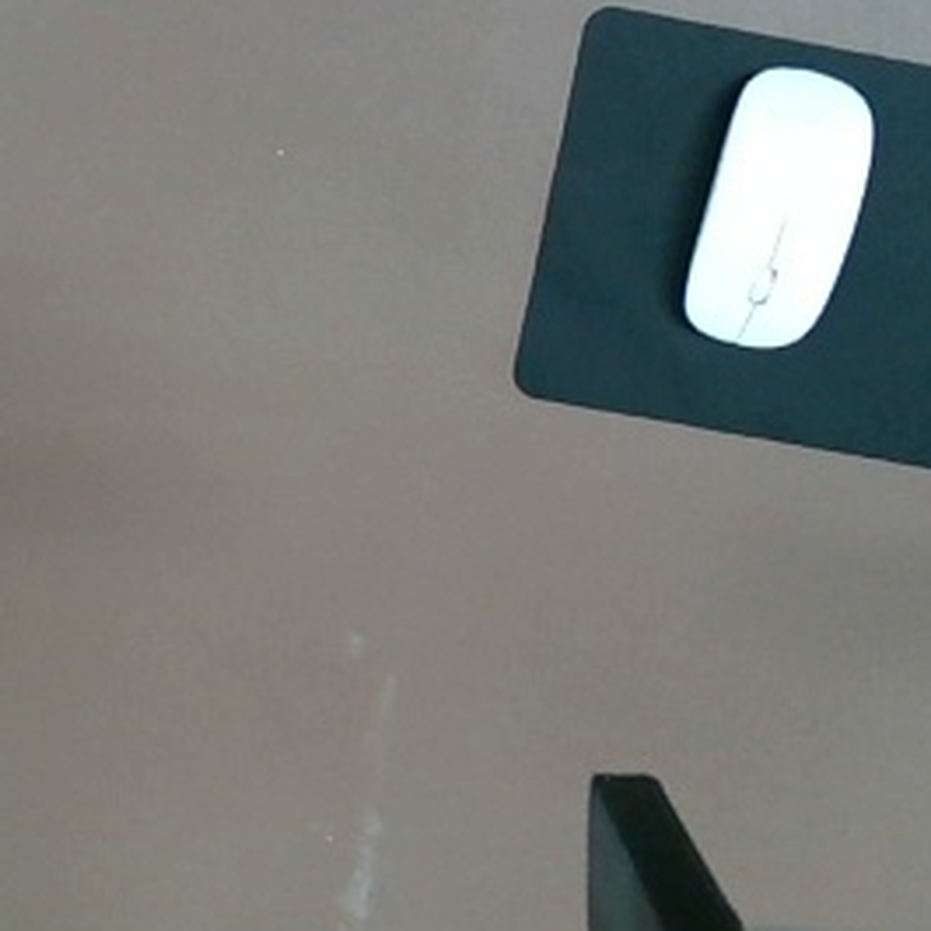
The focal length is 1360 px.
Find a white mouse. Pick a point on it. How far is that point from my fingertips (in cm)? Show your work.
Where the fingertips would meet: pixel (195, 804), depth: about 16.4 cm
White mouse: pixel (803, 134), depth: about 53.2 cm
Ahead = object depth - fingertip depth = 53.2 - 16.4 = 36.8 cm
Right of the fingertips: about 21.6 cm
Down from the fingertips: about -12.4 cm
Straight-line distance = sqrt(ahead^2 + right^2 + down^2) = sqrt(36.8^2 + 21.6^2 + (-12.4)^2) = 44.4 cm
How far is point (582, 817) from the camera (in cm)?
59.8
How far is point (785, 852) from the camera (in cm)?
59.8
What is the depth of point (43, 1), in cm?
54.6
